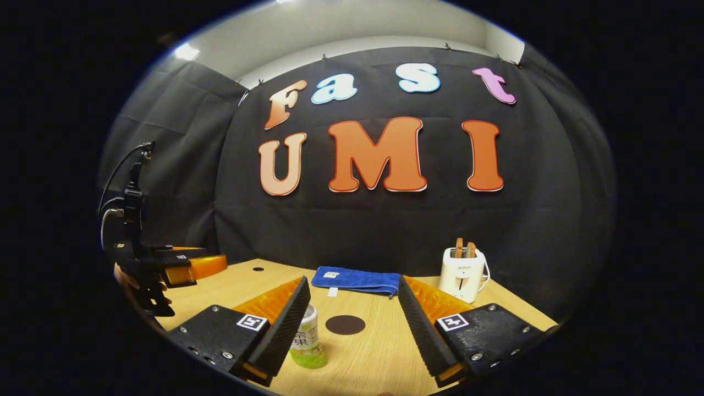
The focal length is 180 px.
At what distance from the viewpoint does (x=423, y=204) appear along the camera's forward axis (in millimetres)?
535

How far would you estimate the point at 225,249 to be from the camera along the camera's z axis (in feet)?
2.414

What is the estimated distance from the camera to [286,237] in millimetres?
709

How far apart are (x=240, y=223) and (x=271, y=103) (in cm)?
74.6

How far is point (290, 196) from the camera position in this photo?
69.3 centimetres

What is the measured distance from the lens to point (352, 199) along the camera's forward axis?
60.9 cm

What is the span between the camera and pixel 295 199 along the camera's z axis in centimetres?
68.4

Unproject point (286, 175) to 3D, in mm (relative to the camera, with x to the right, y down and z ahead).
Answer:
(-284, -132, 697)

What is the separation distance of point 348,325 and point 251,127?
1.086 meters

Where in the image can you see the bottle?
[308, 337]

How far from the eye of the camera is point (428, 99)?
507 mm

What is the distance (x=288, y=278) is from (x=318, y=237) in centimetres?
21.2

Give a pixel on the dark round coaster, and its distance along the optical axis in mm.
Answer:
(345, 324), 312 mm

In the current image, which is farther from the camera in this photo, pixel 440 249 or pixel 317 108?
pixel 317 108

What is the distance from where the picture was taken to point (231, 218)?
0.732m

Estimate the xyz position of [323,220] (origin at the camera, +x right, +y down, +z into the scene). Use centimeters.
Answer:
(-11.2, 7.4, 64.7)

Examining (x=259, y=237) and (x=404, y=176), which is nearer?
(x=404, y=176)

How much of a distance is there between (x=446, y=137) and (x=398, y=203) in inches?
11.98
